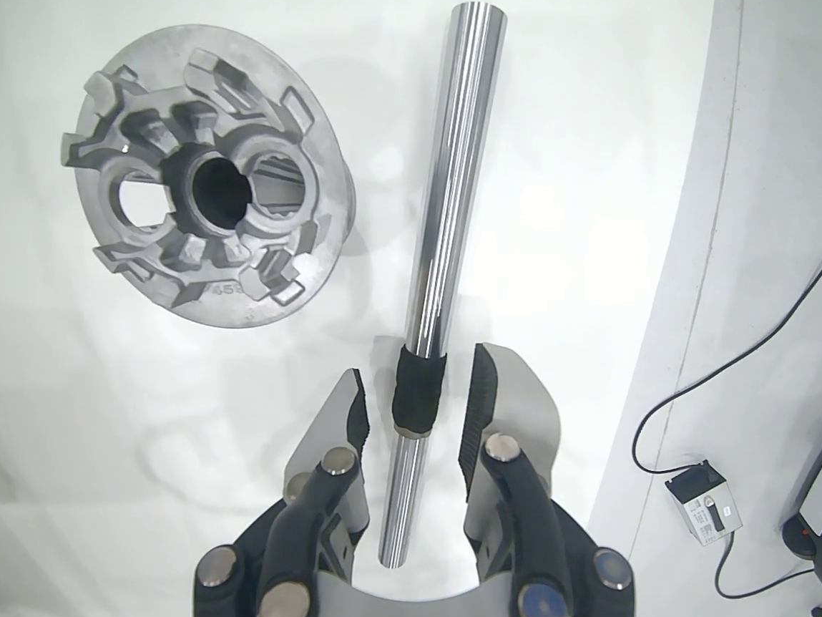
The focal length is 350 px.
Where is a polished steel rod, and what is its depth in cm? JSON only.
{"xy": [453, 181], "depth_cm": 10.2}
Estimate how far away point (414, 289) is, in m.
0.12
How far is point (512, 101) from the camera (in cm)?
10.8
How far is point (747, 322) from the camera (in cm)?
70.5
